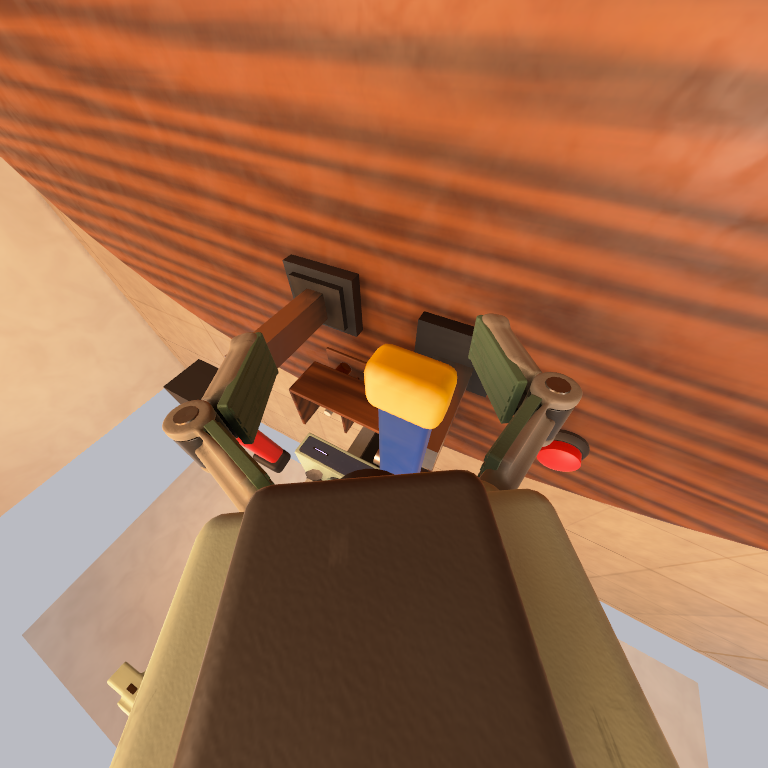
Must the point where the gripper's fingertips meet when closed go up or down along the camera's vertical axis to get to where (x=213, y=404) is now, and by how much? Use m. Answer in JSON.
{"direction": "down", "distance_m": 0.027}

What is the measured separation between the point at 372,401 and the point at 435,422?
0.047m

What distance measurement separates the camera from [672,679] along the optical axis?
11.379 ft

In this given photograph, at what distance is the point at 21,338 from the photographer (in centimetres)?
268.5

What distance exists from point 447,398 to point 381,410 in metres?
0.064

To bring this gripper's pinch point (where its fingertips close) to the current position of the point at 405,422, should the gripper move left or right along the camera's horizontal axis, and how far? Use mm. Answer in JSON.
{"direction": "right", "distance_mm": 22}

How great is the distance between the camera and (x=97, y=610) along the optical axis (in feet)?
12.680

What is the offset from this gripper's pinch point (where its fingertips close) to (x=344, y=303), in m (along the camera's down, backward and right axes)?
(-0.110, -0.317, -0.058)

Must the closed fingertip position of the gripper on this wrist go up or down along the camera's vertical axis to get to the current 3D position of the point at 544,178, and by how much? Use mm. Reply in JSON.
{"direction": "up", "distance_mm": 165}

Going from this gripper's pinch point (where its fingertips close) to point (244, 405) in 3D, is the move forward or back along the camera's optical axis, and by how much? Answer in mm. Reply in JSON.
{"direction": "back", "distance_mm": 30}

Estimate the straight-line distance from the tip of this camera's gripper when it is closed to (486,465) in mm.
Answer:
78

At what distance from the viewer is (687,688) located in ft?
11.224

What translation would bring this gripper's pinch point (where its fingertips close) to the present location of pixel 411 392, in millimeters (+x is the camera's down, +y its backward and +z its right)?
(25, -38, 23)

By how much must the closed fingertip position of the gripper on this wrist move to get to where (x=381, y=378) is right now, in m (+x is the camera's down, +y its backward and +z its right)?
(0.016, -0.044, 0.004)

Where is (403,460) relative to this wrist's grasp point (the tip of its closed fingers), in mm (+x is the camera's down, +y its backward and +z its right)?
(92, -132, 25)

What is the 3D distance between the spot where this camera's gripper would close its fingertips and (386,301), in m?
0.322

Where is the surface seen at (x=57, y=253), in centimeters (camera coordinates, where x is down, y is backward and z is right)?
(-125.6, -269.3, -314.2)

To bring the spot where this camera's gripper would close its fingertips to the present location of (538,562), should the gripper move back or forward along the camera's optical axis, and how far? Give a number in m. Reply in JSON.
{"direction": "back", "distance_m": 0.088}

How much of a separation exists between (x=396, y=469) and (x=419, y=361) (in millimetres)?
152

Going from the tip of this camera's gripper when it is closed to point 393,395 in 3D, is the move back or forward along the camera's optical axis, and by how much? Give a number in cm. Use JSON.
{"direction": "forward", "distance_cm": 4.8}
